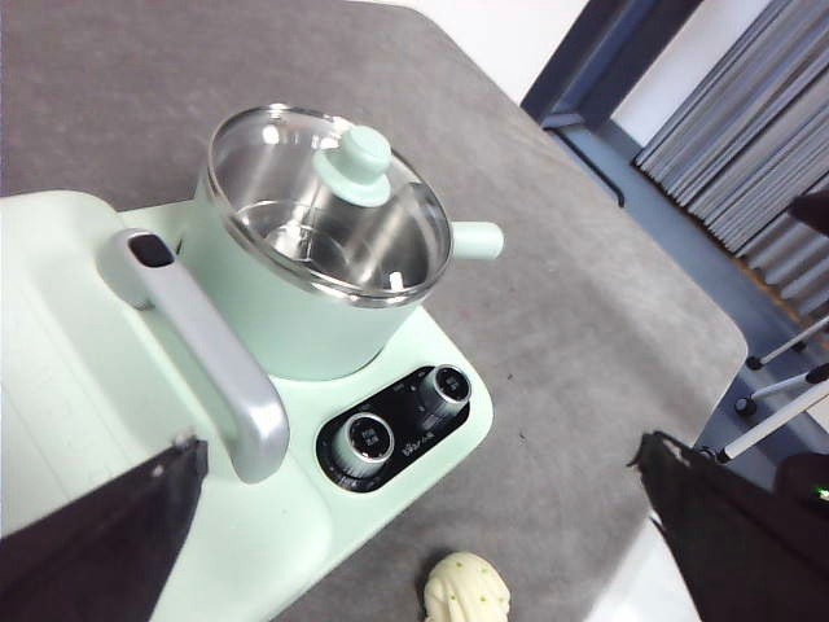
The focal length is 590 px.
Q1. In the wrist camera, up or down from the end effector centerline, how far is the ridged bun?
A1. 222 mm down

Q2. How far do I need to slide sideways to line up with the ridged bun?
A2. 26 mm to the right

Q3. depth of the ridged bun
A3. 370 mm

